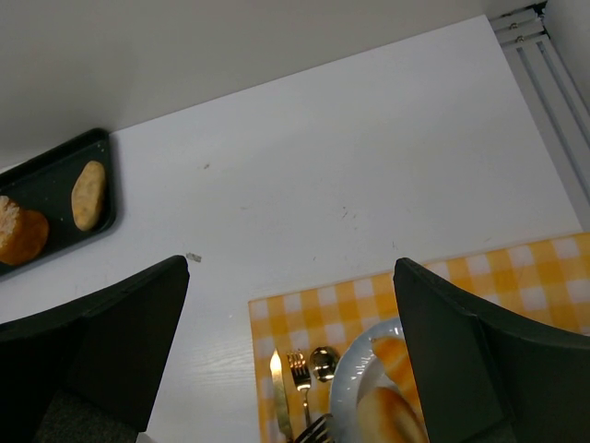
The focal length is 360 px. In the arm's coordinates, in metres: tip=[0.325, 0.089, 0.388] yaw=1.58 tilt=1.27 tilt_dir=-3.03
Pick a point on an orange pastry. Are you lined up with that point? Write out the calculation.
Orange pastry: pixel (390, 350)
Where the gripper would land if lowered straight down: (382, 330)
Gap right in the picture ≈ 0.010 m
Gap up in the picture ≈ -0.023 m
Picture right, in the arm's axes = (cos(yaw), sin(yaw)) = (cos(1.58), sin(1.58)) = (-0.009, 1.000)
Picture up, in the arm's axes = (-sin(yaw), cos(yaw)) = (-1.000, -0.009)
Move = gap right × picture right + gap up × picture up = 0.010 × (-0.009, 1.000) + (-0.023) × (-1.000, -0.009) = (0.023, 0.010) m
Target = tip + move = (0.325, 0.089) + (0.023, 0.010) = (0.348, 0.099) m
Distance to move = √(0.023² + 0.010²) = 0.025 m
Lined up (within 0.02 m)? 0.025 ≥ 0.02, so no
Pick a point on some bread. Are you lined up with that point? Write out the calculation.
Bread: pixel (388, 420)
Where the gripper would land if lowered straight down: (382, 330)
Gap right in the picture ≈ 0.004 m
Gap up in the picture ≈ -0.093 m
Picture right, in the arm's axes = (cos(yaw), sin(yaw)) = (cos(1.58), sin(1.58)) = (-0.009, 1.000)
Picture up, in the arm's axes = (-sin(yaw), cos(yaw)) = (-1.000, -0.009)
Move = gap right × picture right + gap up × picture up = 0.004 × (-0.009, 1.000) + (-0.093) × (-1.000, -0.009) = (0.093, 0.005) m
Target = tip + move = (0.325, 0.089) + (0.093, 0.005) = (0.418, 0.094) m
Distance to move = √(0.093² + 0.005²) = 0.093 m
Lined up (within 0.02 m)? 0.093 ≥ 0.02, so no
